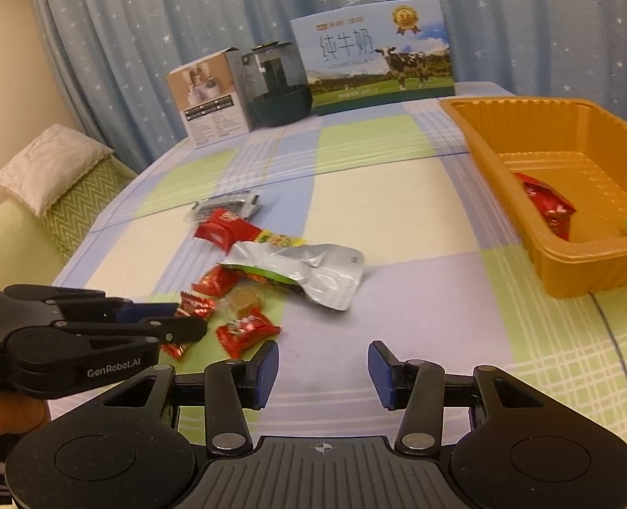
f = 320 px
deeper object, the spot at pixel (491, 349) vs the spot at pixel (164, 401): spot at pixel (491, 349)
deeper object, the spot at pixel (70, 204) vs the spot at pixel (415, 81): spot at pixel (70, 204)
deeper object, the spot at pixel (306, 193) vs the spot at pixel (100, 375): spot at pixel (306, 193)
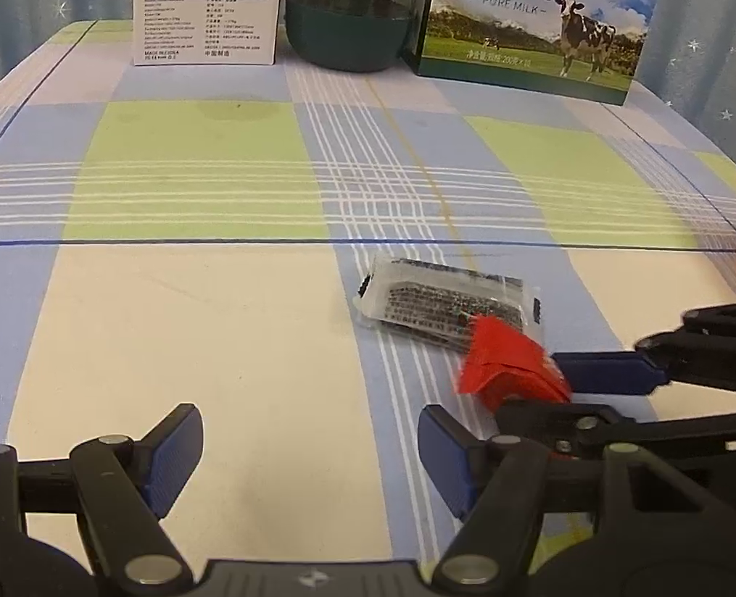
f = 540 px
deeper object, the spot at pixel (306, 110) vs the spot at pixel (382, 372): spot at pixel (306, 110)
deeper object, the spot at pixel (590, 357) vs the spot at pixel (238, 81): spot at pixel (238, 81)
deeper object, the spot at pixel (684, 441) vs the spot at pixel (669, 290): spot at pixel (669, 290)
